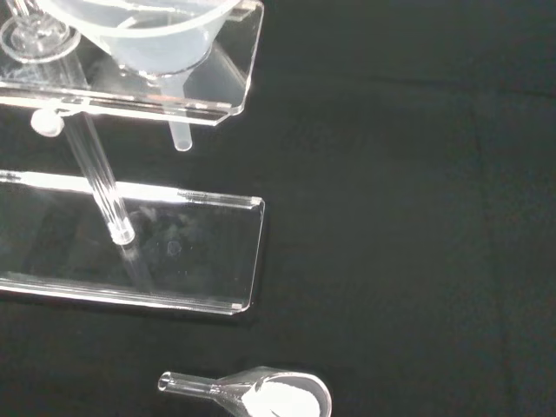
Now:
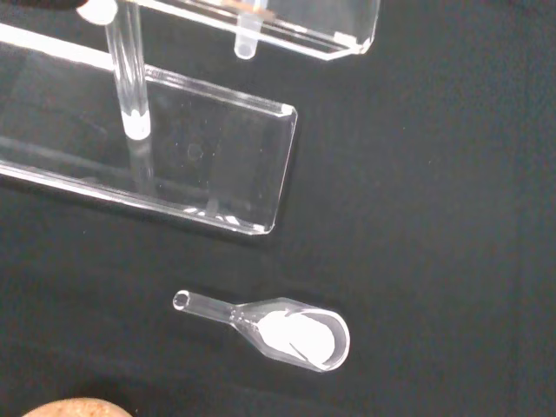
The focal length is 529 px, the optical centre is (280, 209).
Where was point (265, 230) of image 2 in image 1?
[242, 308]
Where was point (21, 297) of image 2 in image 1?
[22, 397]
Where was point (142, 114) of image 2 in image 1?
[122, 221]
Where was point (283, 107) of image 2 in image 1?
[253, 199]
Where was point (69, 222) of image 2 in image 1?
[65, 325]
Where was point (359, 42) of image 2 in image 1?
[233, 106]
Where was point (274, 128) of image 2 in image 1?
[246, 218]
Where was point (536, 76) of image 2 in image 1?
[486, 139]
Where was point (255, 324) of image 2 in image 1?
[235, 396]
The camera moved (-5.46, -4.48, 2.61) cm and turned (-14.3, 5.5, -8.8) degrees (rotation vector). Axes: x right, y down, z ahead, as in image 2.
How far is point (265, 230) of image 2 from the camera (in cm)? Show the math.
In image 1: (242, 308)
Lens distortion: small
Without the rotation = (242, 308) rotated by (14.3, -5.5, 8.8) degrees = (187, 165)
Shift in x = 187 - 265 = -78 px
Pixels from centre = 187 - 280 = -93 px
Depth = (focal length × move right - pixels from centre × move ahead) / shift = (529 × (-5.46) - (-93) × 2.61) / (-78) = (-2888.34 - (-242.73)) / (-78) = -2645.61 / (-78) = 33.9 cm
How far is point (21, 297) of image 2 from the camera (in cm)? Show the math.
In image 1: (22, 397)
Lens distortion: small
Without the rotation = (22, 397) rotated by (14.3, -5.5, 8.8) degrees = (-46, 219)
Shift in y = 219 - 297 = -78 px
Pixels from centre = 219 - 209 = 10 px
Depth = (focal length × move down - pixels from centre × move ahead) / shift = (529 × (-4.48) - 10 × 2.61) / (-78) = (-2369.92 - 26.1) / (-78) = -2396.02 / (-78) = 30.7 cm
